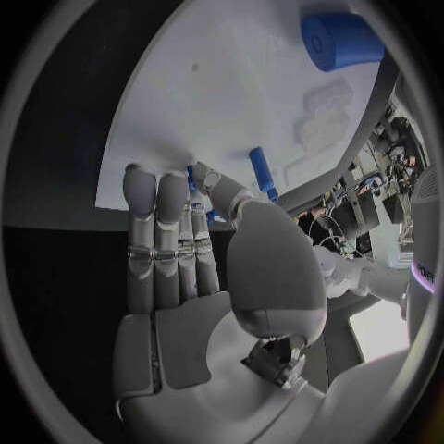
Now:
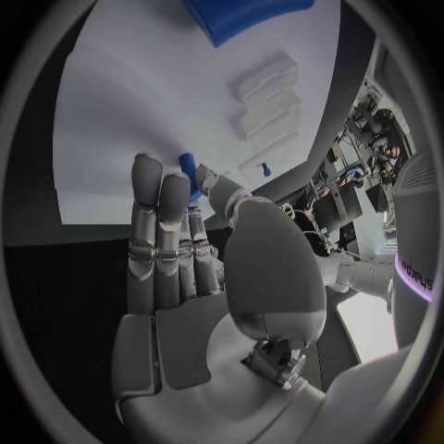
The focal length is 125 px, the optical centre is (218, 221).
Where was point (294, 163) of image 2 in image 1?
[327, 170]
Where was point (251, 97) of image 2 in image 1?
[318, 110]
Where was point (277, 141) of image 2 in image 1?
[322, 149]
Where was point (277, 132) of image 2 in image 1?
[325, 142]
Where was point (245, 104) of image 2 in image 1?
[313, 116]
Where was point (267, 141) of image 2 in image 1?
[315, 149]
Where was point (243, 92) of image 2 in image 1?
[315, 106]
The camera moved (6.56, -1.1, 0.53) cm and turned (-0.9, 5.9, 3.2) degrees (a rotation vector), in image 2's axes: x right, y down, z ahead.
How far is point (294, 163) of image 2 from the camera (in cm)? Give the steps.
In image 1: (327, 170)
Lens distortion: too large to triangulate
Depth by eye: about 27.3 cm
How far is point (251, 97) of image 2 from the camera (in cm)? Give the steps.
In image 1: (318, 110)
Lens distortion: too large to triangulate
Depth by eye: about 9.7 cm
